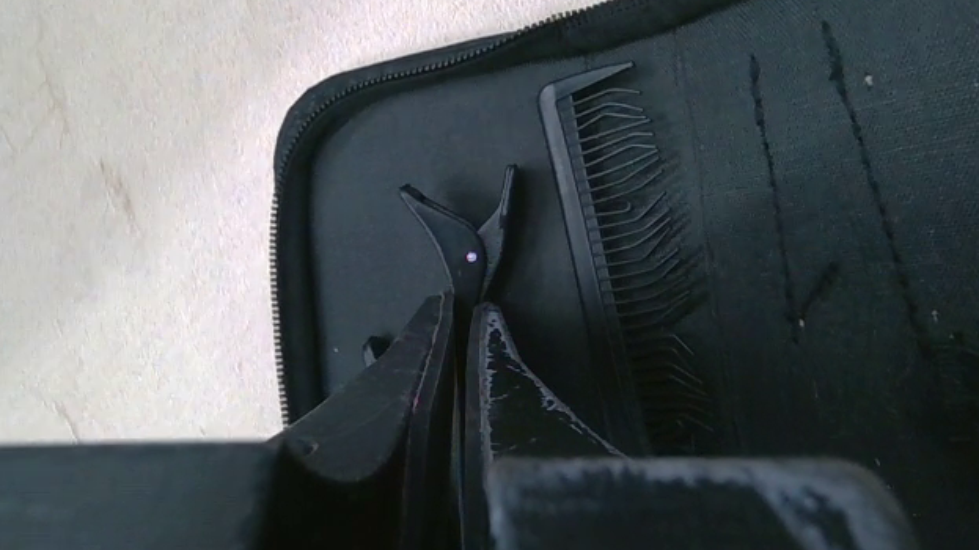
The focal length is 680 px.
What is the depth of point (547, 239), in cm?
14.9
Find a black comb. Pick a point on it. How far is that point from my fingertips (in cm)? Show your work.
Where the fingertips would meet: pixel (464, 316), depth ~ 14.8 cm
Black comb: pixel (621, 223), depth ~ 14.3 cm
Forward = object depth - fingertip depth = 14.3 - 14.8 = -0.5 cm
Right of the fingertips ~ 3.3 cm
Down from the fingertips ~ -2.0 cm
Total distance = sqrt(forward**2 + right**2 + down**2) = sqrt((-0.5)**2 + 3.3**2 + (-2.0)**2) = 3.9 cm
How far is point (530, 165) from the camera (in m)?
0.152
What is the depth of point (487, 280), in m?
0.146
